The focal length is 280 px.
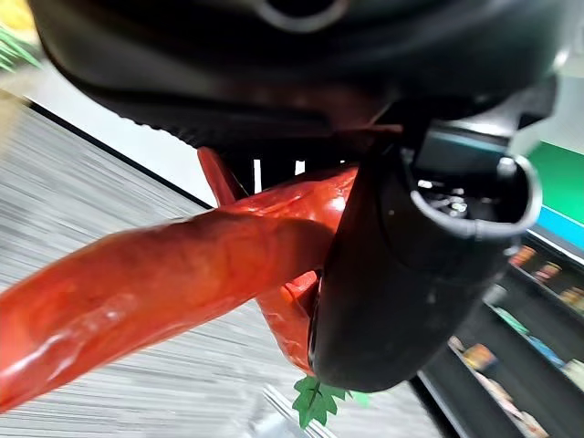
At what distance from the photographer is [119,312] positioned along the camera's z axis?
69mm

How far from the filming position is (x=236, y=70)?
0.048 meters

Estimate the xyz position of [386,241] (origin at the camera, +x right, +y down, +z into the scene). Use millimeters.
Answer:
(16, 2, 57)

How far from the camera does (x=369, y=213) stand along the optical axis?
0.191 ft

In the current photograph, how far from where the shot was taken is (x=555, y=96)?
0.049 meters

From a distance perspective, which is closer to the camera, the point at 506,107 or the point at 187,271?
the point at 506,107

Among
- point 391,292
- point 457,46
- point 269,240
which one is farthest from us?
point 269,240

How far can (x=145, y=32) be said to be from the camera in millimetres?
44

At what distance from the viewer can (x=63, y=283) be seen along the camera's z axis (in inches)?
2.72

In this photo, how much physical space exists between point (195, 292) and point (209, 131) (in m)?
0.043

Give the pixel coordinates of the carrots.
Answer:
(172, 274)

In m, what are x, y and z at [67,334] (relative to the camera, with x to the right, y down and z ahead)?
(-0.057, 0.024, 0.065)

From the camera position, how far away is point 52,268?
73 mm

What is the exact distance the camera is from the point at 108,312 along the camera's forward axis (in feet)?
0.225

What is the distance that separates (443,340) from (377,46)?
0.067 m

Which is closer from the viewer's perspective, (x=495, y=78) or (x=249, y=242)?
(x=495, y=78)

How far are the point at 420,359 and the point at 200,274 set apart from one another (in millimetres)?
65
